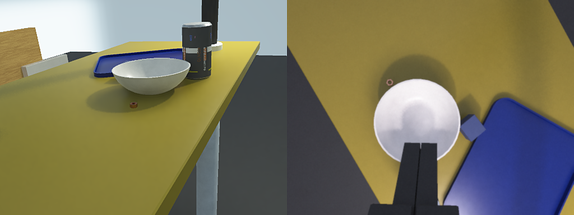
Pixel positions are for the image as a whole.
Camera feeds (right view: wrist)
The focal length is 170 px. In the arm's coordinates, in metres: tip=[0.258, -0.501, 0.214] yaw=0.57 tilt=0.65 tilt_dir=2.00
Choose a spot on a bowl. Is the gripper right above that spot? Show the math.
Bowl: pixel (416, 117)
Going straight down, the gripper lands at: (417, 126)
Offset right in the image ≈ -0.002 m
Offset up in the image ≈ 0.019 m
Image right, in the arm's axes = (cos(yaw), sin(yaw)) = (cos(0.57), sin(0.57)) = (0.842, 0.540)
Image up, in the arm's axes = (-sin(yaw), cos(yaw)) = (-0.540, 0.842)
Move = offset right × image right + offset up × image up = -0.002 × (0.842, 0.540) + 0.019 × (-0.540, 0.842) = (-0.012, 0.015) m
Target = tip + move = (0.258, -0.501) + (-0.012, 0.015) = (0.246, -0.486) m
Distance to move = √((-0.012)² + 0.015²) = 0.019 m
Lined up (within 0.02 m)? 0.019 < 0.02, so yes
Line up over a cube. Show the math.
Cube: pixel (471, 127)
Going straight down, the gripper lands at: (417, 126)
Offset right in the image ≈ 0.107 m
Offset up in the image ≈ 0.002 m
Image right, in the arm's axes = (cos(yaw), sin(yaw)) = (cos(0.57), sin(0.57)) = (0.842, 0.540)
Image up, in the arm's axes = (-sin(yaw), cos(yaw)) = (-0.540, 0.842)
Move = offset right × image right + offset up × image up = 0.107 × (0.842, 0.540) + 0.002 × (-0.540, 0.842) = (0.089, 0.059) m
Target = tip + move = (0.258, -0.501) + (0.089, 0.059) = (0.347, -0.442) m
Distance to move = √(0.089² + 0.059²) = 0.107 m
Lined up already (within 0.02 m)? 0.107 ≥ 0.02, so no
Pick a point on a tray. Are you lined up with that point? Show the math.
Tray: pixel (515, 165)
Going straight down, the gripper lands at: (417, 126)
Offset right in the image ≈ 0.223 m
Offset up in the image ≈ -0.087 m
Image right, in the arm's axes = (cos(yaw), sin(yaw)) = (cos(0.57), sin(0.57)) = (0.842, 0.540)
Image up, in the arm's axes = (-sin(yaw), cos(yaw)) = (-0.540, 0.842)
Move = offset right × image right + offset up × image up = 0.223 × (0.842, 0.540) + (-0.087) × (-0.540, 0.842) = (0.235, 0.047) m
Target = tip + move = (0.258, -0.501) + (0.235, 0.047) = (0.493, -0.454) m
Distance to move = √(0.235² + 0.047²) = 0.240 m
Lined up (within 0.02 m)? 0.240 ≥ 0.02, so no
